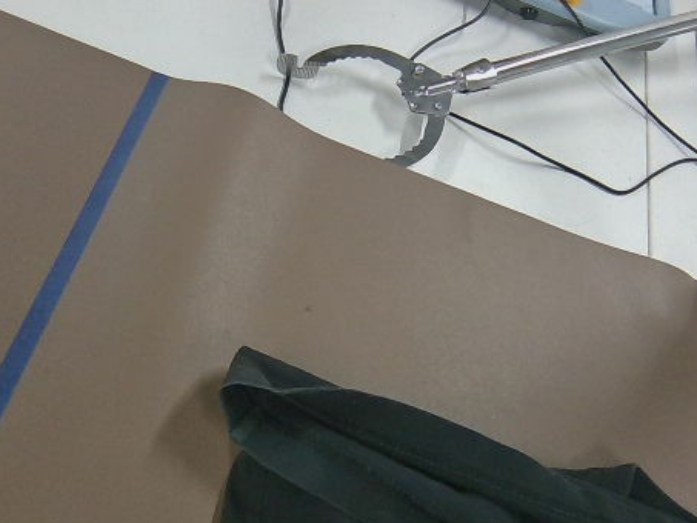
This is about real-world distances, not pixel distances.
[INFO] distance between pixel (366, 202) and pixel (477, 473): 168 millimetres
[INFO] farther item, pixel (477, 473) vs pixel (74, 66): pixel (74, 66)
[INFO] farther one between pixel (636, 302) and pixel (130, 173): pixel (636, 302)
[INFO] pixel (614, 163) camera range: 676 millimetres
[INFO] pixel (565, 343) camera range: 414 millimetres
